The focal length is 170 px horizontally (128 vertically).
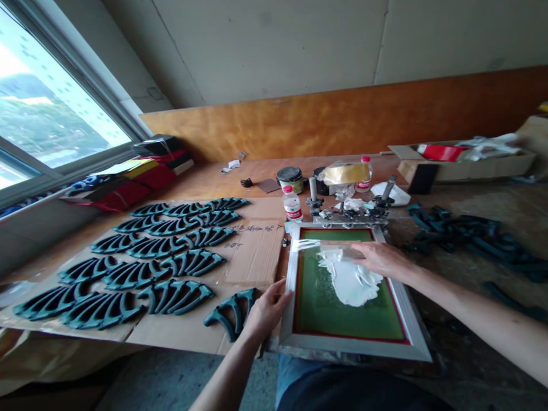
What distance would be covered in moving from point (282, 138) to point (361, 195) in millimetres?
752

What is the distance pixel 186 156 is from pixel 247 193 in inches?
35.30

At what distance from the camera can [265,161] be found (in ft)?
4.512

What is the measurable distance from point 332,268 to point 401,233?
33.6cm

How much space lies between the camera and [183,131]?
4.267 ft

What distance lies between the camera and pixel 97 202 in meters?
1.003

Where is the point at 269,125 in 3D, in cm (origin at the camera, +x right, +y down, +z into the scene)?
(-2.5, -68.6, 111.3)

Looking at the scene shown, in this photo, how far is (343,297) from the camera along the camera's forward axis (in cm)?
38.6

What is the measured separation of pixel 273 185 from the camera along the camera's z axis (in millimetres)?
1020

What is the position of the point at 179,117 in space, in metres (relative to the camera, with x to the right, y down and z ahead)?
(-0.624, -0.782, 1.197)

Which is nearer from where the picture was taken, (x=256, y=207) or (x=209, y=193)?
(x=256, y=207)

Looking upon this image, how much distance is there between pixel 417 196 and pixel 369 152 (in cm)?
65.2

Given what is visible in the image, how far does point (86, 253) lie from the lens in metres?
0.807

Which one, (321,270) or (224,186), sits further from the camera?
(224,186)

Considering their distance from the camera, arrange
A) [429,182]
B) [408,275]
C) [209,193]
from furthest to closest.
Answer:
[209,193] → [429,182] → [408,275]

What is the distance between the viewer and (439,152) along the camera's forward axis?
0.677m

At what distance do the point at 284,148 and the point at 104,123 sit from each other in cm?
138.0

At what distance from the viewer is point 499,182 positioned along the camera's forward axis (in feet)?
2.333

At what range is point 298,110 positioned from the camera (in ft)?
3.255

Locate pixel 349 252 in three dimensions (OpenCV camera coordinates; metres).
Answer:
(0.162, 0.132, 0.365)

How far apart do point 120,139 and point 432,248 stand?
7.143ft

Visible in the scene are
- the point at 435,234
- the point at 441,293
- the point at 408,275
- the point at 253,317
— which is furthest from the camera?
the point at 435,234

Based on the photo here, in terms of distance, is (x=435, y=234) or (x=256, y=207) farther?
(x=256, y=207)
